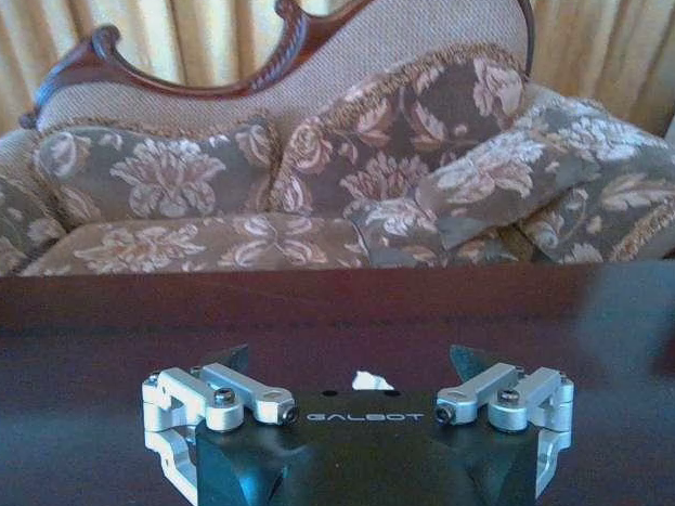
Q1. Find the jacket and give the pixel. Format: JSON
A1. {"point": null}

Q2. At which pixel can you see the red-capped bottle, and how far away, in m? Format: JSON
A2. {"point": null, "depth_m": null}

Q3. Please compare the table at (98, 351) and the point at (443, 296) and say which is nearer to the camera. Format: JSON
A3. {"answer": "table at (98, 351)"}

